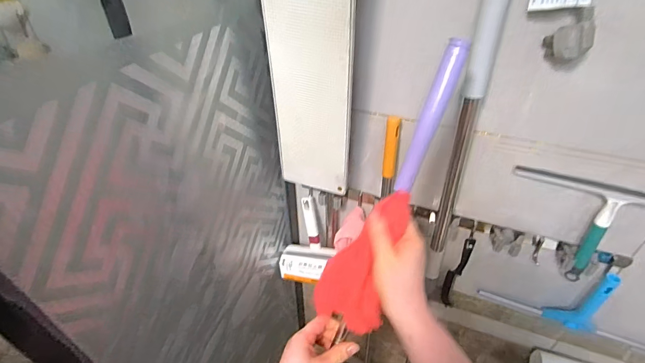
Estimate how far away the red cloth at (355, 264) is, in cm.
41.8
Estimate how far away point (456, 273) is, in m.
0.723
